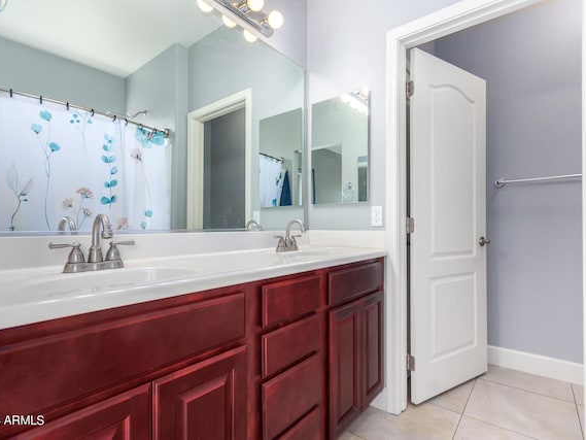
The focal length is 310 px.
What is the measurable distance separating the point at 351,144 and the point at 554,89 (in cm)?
144

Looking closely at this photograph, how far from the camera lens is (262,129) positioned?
1.84 metres

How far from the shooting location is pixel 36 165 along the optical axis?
1.04 m

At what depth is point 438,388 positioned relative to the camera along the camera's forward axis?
1.77m

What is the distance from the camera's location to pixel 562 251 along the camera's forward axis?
6.54ft

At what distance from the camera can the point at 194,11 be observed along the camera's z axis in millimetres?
1470

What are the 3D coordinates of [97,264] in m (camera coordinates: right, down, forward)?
(-0.62, 0.14, 1.02)

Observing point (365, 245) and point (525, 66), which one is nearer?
point (365, 245)

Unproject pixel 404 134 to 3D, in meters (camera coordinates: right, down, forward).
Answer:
(0.61, -0.46, 1.69)

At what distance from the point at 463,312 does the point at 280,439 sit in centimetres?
142

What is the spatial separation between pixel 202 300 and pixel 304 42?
191 cm

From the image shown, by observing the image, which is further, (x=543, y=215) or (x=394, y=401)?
(x=543, y=215)

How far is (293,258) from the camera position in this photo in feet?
4.65

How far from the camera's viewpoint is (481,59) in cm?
232

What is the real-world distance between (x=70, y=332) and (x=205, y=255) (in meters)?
0.86

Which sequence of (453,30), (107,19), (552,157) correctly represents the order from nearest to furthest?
(107,19), (453,30), (552,157)

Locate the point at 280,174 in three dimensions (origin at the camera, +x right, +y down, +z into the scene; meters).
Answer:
(-0.07, -0.28, 1.95)

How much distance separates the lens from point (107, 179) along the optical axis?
121cm

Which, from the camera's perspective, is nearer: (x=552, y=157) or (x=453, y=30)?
(x=453, y=30)

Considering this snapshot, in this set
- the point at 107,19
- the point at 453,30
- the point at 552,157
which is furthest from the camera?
the point at 552,157

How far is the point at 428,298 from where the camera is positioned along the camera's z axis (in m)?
1.75

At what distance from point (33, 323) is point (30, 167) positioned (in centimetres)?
71

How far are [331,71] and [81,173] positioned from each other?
1.49 metres
